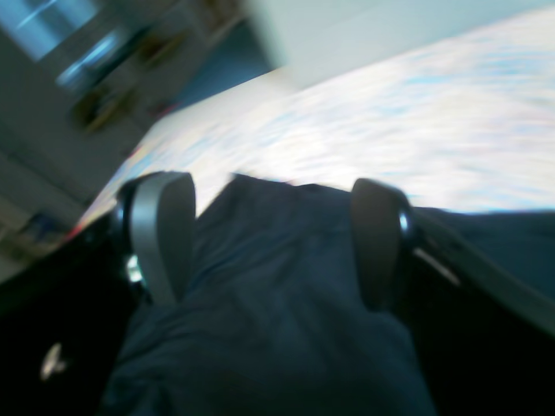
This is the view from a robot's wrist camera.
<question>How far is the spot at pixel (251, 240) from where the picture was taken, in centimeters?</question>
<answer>roughly 43.8 centimeters</answer>
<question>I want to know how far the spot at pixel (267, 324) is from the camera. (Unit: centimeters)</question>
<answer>roughly 34.5 centimeters</answer>
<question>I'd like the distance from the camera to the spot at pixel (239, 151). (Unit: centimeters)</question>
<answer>roughly 60.5 centimeters</answer>
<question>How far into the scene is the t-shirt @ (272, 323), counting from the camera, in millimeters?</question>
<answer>roughly 343 millimeters</answer>
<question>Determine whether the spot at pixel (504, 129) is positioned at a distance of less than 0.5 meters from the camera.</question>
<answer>yes</answer>
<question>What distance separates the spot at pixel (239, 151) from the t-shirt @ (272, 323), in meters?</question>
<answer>roughly 0.357 meters</answer>
